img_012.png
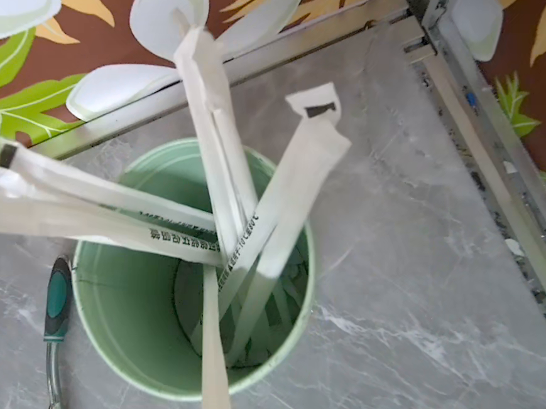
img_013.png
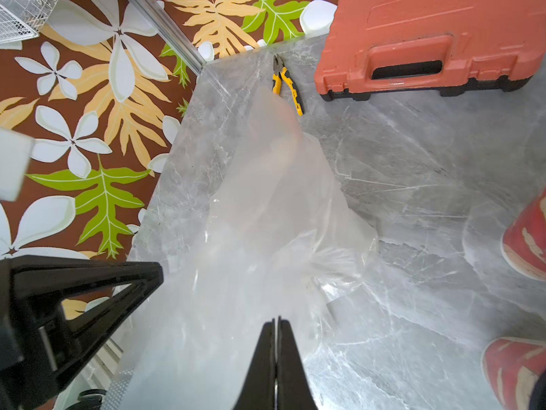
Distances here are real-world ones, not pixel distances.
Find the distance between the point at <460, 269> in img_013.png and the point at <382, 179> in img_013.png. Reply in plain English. About 13.5 cm apart.
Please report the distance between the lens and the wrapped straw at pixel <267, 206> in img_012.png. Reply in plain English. Looks like 17.6 cm.
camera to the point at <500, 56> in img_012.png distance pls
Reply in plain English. I'd estimate 38.6 cm.
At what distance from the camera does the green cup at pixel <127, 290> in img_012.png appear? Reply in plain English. Around 22.0 cm.
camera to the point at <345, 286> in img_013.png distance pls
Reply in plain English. Estimated at 31.2 cm.
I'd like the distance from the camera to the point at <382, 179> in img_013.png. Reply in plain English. Maybe 33.3 cm.
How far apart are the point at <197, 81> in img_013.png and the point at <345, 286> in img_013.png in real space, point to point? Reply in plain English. About 65.3 cm, straight-line.
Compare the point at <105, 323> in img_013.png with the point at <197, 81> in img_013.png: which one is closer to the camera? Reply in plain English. The point at <105, 323> in img_013.png is nearer.
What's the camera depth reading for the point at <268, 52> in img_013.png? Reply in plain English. Roughly 55.1 cm from the viewpoint.
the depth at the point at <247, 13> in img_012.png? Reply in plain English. Approximately 35.6 cm.
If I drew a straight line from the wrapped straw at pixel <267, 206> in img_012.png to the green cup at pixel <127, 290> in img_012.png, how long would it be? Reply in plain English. It comes to 9.7 cm.
